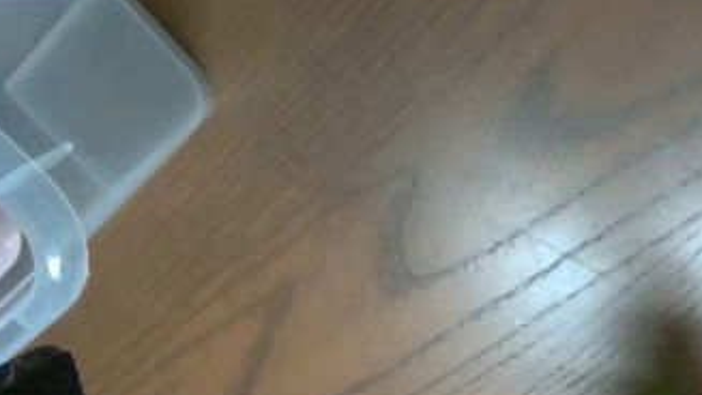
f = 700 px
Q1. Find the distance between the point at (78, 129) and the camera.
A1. It's about 32.0 centimeters away.

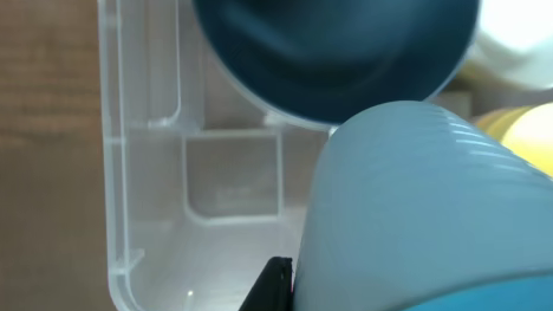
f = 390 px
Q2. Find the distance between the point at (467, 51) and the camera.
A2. It's about 21.6 centimeters away.

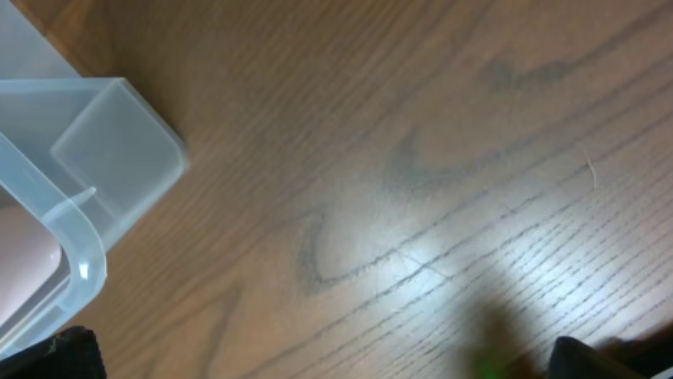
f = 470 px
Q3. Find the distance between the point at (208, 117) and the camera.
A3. It's about 28.2 centimeters away.

